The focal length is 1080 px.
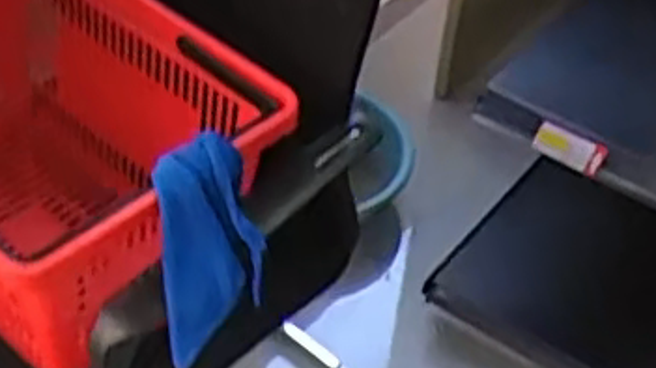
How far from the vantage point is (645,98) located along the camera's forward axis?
1492 millimetres

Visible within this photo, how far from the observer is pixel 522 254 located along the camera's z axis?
5.303 ft

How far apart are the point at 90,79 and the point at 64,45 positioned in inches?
1.76

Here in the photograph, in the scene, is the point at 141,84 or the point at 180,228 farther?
the point at 141,84

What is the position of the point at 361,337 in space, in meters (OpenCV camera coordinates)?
(0.057, 0.260, 1.820)

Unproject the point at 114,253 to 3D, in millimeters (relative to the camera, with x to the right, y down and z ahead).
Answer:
(-207, 67, 1036)

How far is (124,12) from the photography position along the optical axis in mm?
1075

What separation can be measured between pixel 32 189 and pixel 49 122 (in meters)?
0.077

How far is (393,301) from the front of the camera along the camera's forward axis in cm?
181.0

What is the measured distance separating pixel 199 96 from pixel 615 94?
67.3cm

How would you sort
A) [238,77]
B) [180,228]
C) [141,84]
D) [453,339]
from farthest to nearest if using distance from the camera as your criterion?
[453,339] > [141,84] > [238,77] > [180,228]

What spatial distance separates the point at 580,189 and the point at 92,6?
851 millimetres

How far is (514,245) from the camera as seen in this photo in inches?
64.03

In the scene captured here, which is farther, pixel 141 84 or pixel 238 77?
pixel 141 84

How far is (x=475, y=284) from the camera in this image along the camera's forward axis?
1.595 m

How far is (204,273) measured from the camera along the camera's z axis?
2.870ft

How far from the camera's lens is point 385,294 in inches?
69.85

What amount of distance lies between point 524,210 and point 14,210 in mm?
805

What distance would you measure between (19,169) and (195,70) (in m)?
0.288

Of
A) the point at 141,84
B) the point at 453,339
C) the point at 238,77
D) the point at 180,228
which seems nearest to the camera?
the point at 180,228

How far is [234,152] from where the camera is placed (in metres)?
0.926

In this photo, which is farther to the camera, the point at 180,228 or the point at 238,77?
the point at 238,77

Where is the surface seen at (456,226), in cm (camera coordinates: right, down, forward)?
(22.5, 7.6, 189.8)
